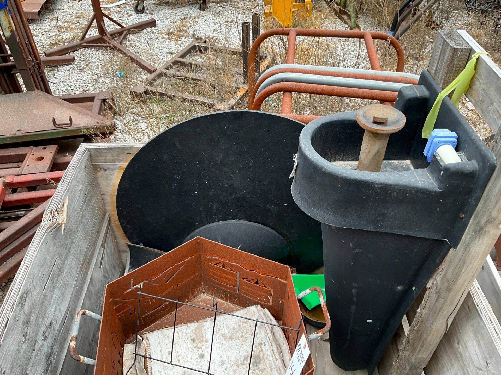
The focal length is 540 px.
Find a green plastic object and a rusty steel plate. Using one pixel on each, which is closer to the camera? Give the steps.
Green plastic object: at (307, 284), depth: about 223.4 cm
Rusty steel plate: at (381, 118), depth: about 144.4 cm
Depths: 144.4 < 223.4
Answer: rusty steel plate
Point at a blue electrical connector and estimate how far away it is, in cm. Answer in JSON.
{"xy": [439, 141], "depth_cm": 144.7}
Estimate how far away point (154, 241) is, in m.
2.272
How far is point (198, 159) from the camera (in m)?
2.026
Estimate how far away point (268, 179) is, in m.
2.048
